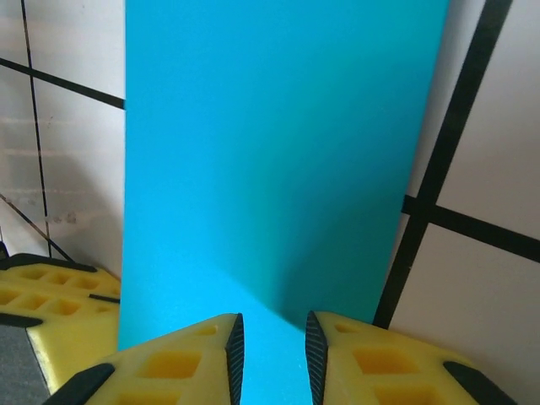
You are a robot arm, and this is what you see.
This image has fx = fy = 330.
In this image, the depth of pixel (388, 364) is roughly 7 cm.
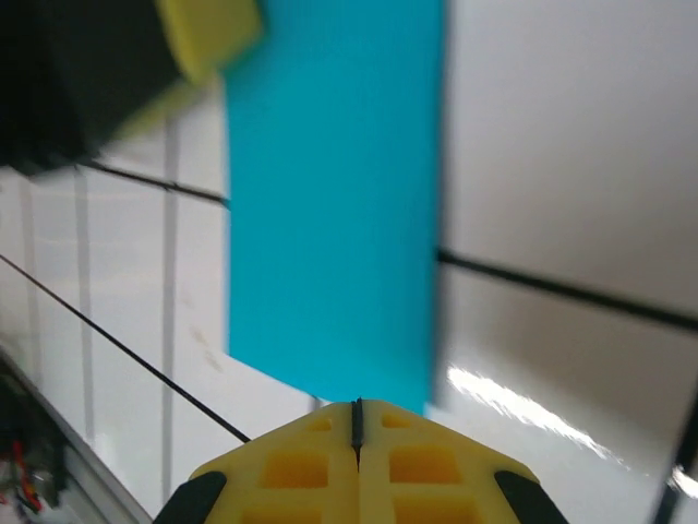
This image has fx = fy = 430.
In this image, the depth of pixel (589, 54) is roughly 9 cm.
